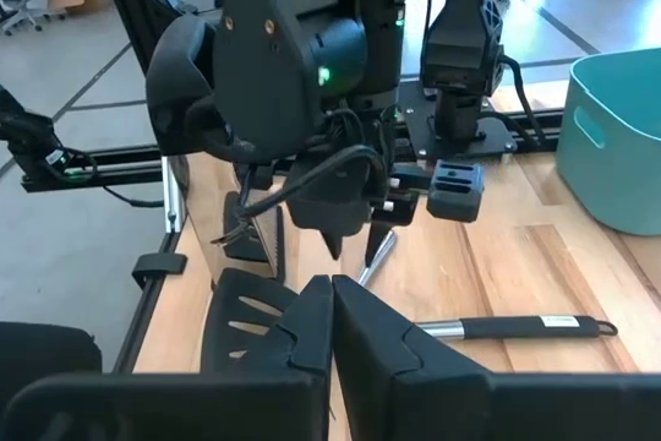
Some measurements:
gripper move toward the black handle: Right: 7.3 in, down: 5.6 in, forward: 7.2 in.
